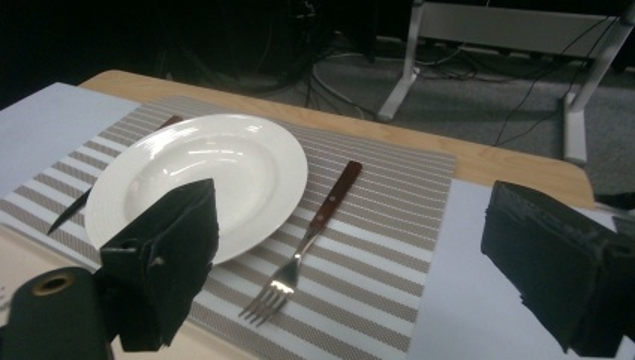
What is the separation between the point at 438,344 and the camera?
235 mm

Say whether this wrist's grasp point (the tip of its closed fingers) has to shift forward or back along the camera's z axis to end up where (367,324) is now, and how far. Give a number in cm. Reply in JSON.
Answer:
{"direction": "forward", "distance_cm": 13.5}

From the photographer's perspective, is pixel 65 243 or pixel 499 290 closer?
pixel 499 290

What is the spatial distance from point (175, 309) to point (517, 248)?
0.272ft

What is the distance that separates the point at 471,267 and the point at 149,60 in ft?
4.821

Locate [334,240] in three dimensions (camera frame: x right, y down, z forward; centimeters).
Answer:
(1.7, 5.5, 30.2)

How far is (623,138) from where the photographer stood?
4.312 feet

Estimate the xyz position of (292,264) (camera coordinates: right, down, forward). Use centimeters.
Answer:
(-2.1, 7.3, 28.6)

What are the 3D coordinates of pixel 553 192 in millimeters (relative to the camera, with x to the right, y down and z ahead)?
(257, 13, 350)

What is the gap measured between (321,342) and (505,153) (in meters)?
0.321

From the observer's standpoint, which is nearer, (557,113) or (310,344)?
(310,344)

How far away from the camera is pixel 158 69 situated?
1.410 m

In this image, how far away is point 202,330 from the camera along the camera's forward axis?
237mm

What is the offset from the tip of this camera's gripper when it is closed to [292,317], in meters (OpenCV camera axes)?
(-0.027, 0.099, 0.142)

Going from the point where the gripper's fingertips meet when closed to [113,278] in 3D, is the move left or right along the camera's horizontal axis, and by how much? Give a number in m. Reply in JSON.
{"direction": "left", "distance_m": 0.048}

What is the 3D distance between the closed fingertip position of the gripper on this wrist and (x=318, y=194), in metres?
0.232

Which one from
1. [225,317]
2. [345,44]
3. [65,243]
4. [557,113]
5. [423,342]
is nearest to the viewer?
[423,342]

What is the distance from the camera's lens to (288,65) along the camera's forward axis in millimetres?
1646

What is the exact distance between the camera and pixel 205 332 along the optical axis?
9.31 inches

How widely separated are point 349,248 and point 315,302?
59mm

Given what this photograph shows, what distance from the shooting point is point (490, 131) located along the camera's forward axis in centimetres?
138.5

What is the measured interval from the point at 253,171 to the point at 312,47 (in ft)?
5.550

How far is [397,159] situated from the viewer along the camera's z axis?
1.243 feet

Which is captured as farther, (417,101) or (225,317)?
(417,101)

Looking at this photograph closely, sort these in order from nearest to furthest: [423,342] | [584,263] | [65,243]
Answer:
[584,263] → [423,342] → [65,243]

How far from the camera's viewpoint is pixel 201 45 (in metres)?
1.513

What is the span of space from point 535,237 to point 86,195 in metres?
0.414
